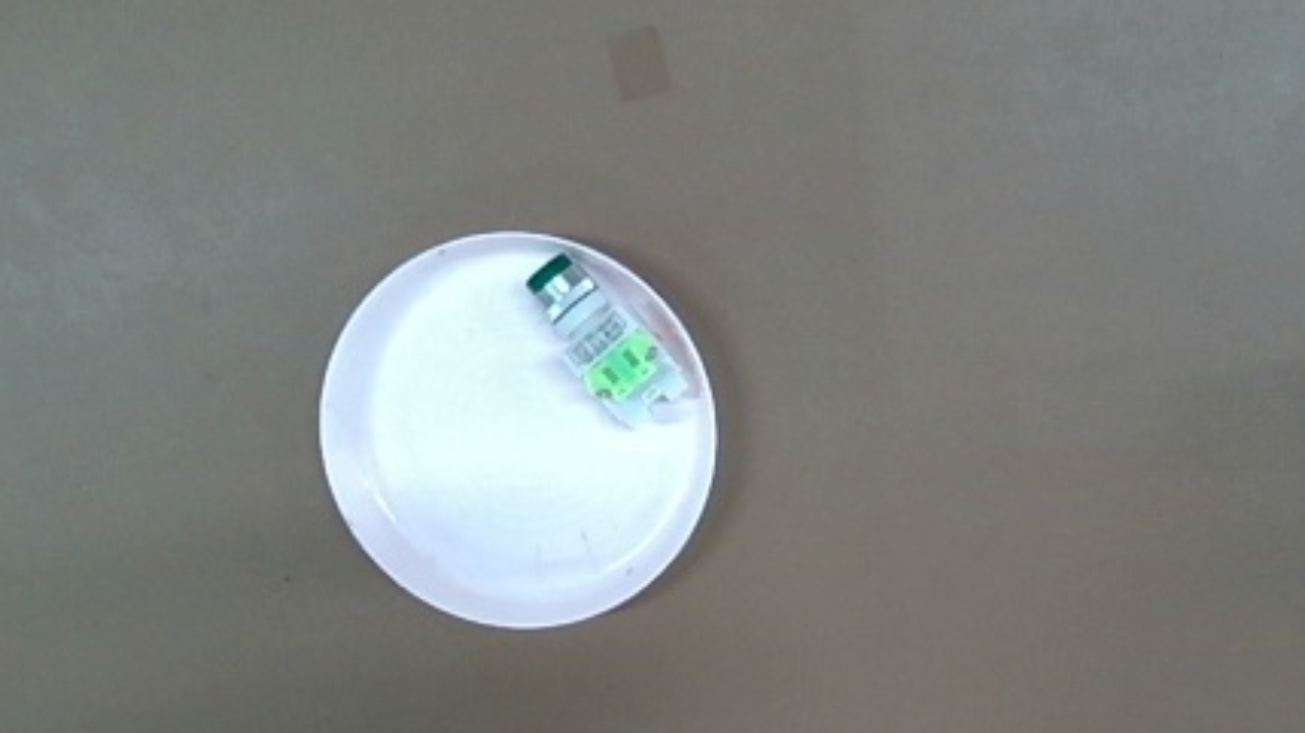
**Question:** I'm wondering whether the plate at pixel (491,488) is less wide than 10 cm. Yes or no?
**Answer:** no

